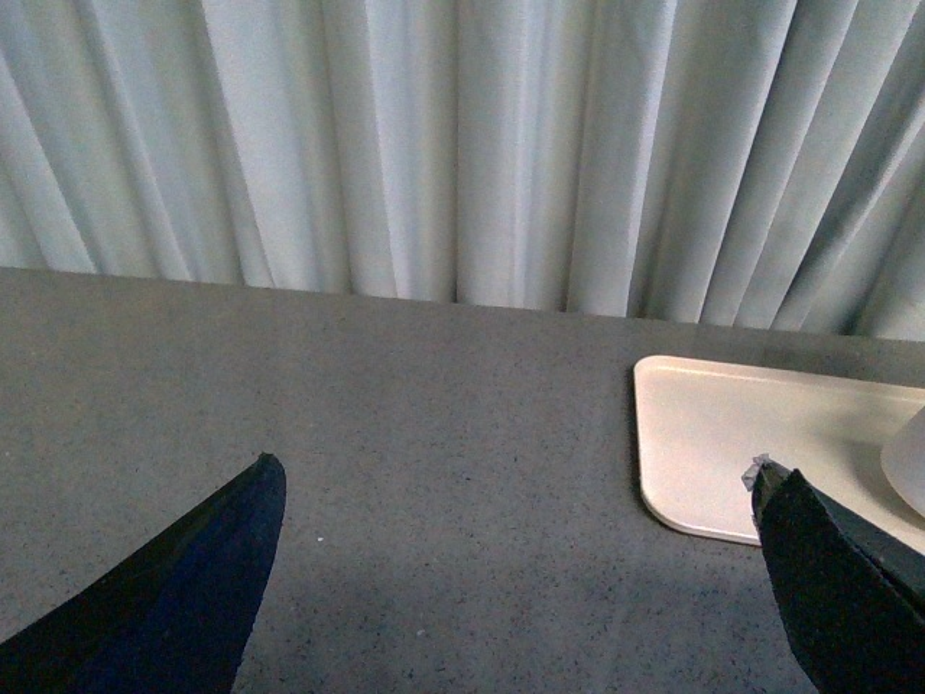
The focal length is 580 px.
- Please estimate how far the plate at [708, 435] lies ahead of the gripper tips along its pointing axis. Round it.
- 0.31 meters
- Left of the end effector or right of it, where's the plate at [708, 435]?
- right
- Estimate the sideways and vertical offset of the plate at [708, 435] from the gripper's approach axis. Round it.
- right: 0.20 meters; down: 0.24 meters
